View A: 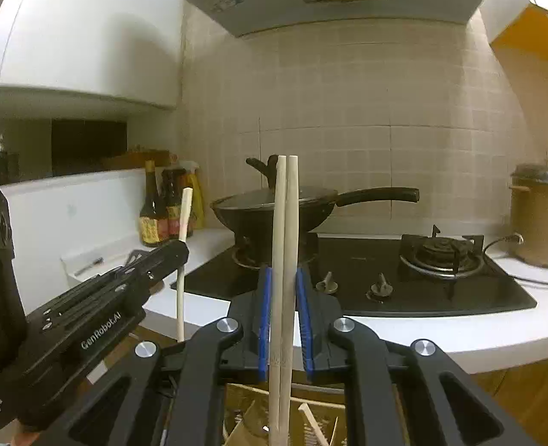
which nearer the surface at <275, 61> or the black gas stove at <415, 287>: black gas stove at <415, 287>
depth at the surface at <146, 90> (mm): 805
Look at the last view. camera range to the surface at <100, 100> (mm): 668
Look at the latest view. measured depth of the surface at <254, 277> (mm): 561
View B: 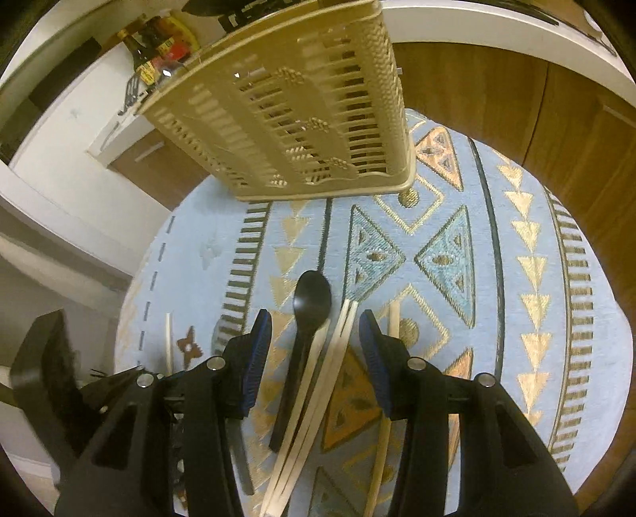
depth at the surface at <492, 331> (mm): 124
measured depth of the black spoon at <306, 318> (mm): 168
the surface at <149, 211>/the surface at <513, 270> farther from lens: surface at <149, 211>
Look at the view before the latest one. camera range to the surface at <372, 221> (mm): 846
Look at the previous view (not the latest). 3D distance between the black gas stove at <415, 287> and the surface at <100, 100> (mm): 1024
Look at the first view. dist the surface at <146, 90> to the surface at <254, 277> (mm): 777
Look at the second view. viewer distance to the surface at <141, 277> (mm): 292
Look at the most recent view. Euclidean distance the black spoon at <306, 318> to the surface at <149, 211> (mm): 767
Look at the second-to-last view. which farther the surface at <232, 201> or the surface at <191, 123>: surface at <191, 123>
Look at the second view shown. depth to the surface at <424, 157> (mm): 187
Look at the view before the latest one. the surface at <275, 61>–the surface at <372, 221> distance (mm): 666
